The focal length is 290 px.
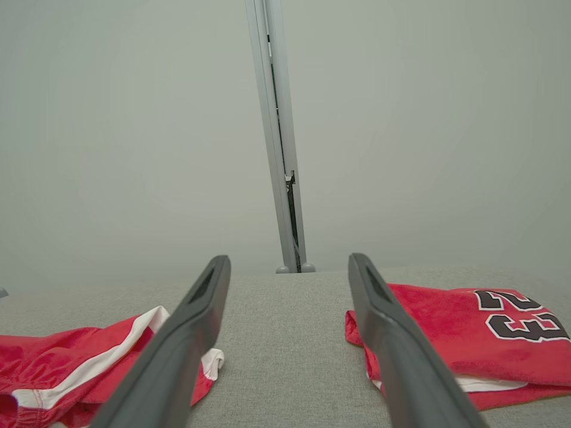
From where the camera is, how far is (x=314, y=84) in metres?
0.67

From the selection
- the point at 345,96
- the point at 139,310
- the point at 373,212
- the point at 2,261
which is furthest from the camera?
the point at 2,261

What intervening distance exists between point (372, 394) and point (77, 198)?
871mm

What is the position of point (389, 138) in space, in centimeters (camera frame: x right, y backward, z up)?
(23.8, -68.8, 17.3)

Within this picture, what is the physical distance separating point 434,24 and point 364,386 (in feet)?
2.26

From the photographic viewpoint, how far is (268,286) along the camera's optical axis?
0.47 m

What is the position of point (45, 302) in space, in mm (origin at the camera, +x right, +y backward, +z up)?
(-438, -515, -162)

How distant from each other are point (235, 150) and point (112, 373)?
557mm

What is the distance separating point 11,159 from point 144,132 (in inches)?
15.73

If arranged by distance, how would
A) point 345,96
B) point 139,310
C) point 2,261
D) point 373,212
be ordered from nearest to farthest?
point 139,310 < point 345,96 < point 373,212 < point 2,261

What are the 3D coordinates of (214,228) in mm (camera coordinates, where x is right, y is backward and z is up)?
(-192, -792, -40)

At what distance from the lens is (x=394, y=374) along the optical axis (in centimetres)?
6.6

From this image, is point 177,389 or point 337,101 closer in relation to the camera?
point 177,389

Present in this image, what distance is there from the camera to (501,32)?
0.60 meters

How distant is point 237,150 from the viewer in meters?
0.73

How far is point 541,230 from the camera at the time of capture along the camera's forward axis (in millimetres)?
703

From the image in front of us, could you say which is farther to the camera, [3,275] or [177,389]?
[3,275]

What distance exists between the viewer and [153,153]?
74.5 centimetres

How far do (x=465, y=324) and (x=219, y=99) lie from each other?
646mm

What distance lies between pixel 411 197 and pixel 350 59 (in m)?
0.34

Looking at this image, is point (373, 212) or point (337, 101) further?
point (373, 212)

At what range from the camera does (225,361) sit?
1.016ft

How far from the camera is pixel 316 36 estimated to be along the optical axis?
0.65 meters
